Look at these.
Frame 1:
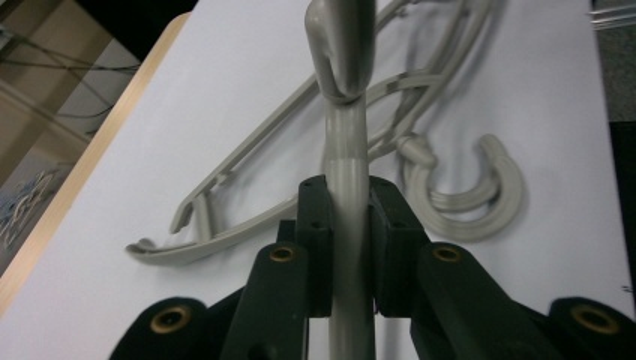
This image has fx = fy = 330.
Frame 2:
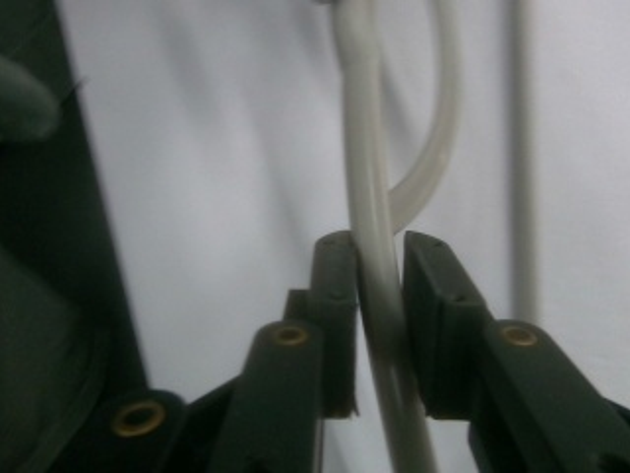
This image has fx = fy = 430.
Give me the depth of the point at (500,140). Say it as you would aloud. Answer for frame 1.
Twenty-two centimetres
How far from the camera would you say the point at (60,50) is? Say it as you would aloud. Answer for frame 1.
One hundred thirty-two centimetres
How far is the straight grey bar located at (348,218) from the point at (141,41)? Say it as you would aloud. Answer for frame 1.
One hundred fifty-one centimetres
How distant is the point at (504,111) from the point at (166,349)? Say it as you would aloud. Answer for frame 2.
Sixteen centimetres
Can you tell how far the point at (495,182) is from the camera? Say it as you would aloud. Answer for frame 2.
Sixteen centimetres
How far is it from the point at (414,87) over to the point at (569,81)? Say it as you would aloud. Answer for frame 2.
Seven centimetres
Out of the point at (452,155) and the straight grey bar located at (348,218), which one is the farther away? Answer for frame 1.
The point at (452,155)
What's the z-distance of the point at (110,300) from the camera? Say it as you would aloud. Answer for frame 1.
Twenty-eight centimetres
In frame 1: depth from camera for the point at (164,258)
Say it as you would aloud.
Twenty-five centimetres
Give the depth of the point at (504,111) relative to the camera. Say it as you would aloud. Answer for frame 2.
Seventeen centimetres
